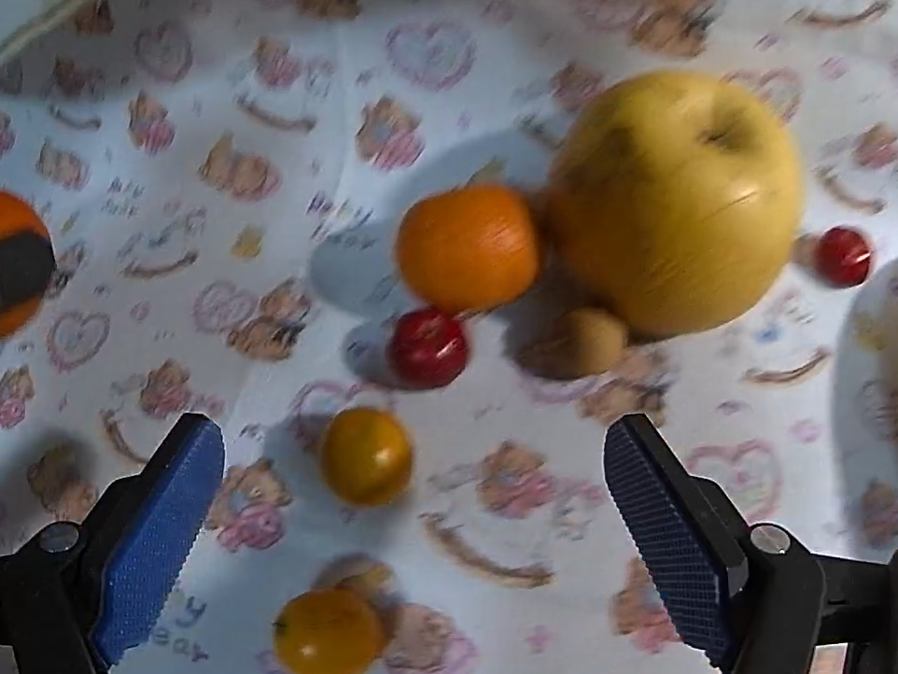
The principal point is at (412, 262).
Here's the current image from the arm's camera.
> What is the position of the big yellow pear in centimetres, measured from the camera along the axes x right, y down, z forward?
(7.2, -1.7, 14.4)
